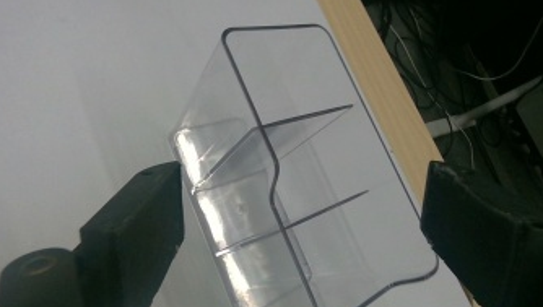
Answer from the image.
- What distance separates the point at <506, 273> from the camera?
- 6.8 centimeters
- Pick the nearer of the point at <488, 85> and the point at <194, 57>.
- the point at <194, 57>
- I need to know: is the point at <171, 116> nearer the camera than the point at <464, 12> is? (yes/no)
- yes
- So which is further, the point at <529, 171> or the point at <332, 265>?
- the point at <529, 171>
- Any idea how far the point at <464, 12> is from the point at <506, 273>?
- 169.6 centimeters
